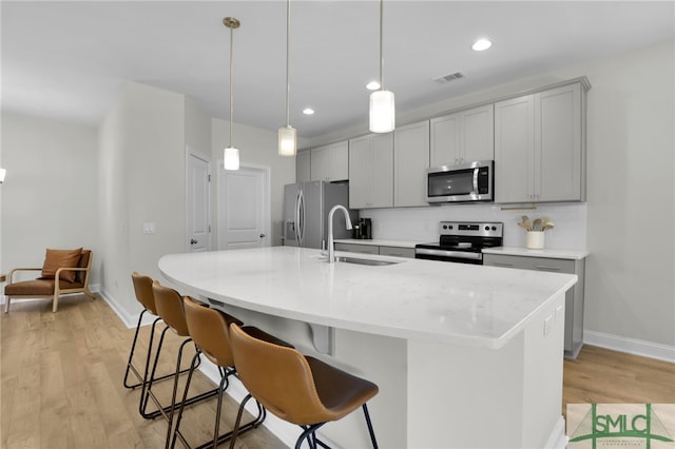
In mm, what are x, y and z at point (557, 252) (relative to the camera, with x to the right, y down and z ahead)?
(1993, 253, 3057)

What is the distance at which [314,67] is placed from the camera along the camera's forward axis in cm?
335

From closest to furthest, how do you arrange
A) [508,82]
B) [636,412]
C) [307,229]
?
[636,412], [508,82], [307,229]

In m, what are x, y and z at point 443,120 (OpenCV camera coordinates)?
(1.22, -1.20, 3.89)

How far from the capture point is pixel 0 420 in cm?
204

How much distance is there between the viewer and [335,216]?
4938 millimetres

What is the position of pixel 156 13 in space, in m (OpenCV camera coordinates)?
(-1.32, -1.55, 2.47)

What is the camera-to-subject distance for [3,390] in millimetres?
2395

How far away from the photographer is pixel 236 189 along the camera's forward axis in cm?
531

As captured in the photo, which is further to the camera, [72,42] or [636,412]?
[72,42]

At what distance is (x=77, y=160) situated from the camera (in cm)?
541

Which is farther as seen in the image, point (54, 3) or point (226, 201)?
point (226, 201)

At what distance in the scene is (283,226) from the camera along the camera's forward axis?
574 centimetres

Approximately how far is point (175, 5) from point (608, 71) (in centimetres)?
369

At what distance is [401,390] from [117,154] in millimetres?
4450

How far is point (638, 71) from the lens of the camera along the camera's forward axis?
2.95 meters

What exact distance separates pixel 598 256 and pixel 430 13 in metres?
2.62

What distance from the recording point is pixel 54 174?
17.1 feet

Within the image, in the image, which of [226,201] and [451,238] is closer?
[451,238]

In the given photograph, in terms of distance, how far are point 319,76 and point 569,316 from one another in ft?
10.7

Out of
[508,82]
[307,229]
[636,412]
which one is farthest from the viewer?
[307,229]

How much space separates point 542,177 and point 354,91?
220 cm

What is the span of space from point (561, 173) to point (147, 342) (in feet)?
14.0
